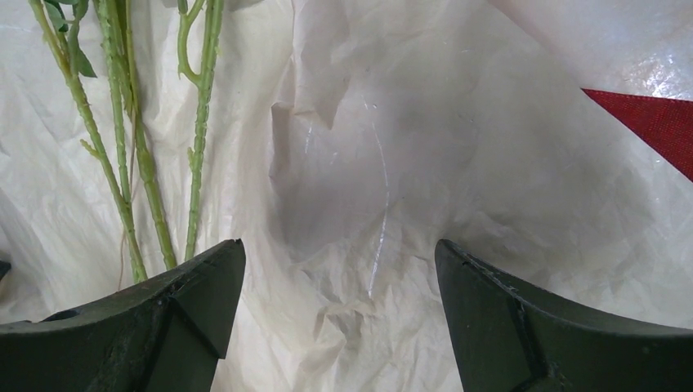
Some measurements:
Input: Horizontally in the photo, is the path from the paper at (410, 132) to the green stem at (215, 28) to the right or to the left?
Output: left
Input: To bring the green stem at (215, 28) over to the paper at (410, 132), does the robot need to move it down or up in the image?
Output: down
